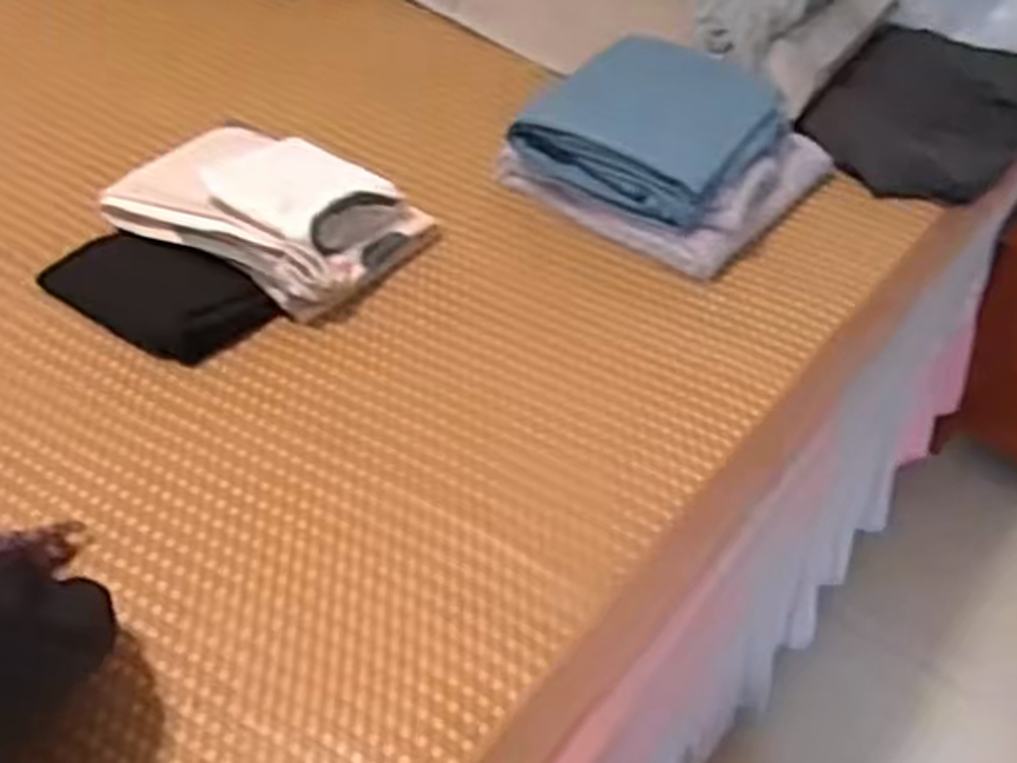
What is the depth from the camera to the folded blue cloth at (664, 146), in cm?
130.2
